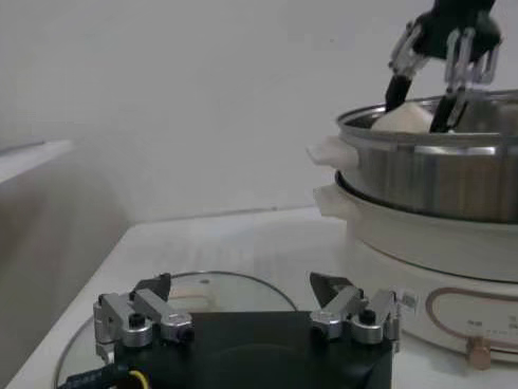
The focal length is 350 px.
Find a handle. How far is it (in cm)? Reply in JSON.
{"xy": [331, 153], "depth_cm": 36.6}
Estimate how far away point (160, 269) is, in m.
0.575
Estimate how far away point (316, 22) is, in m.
0.627
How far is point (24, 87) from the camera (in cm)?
69.7
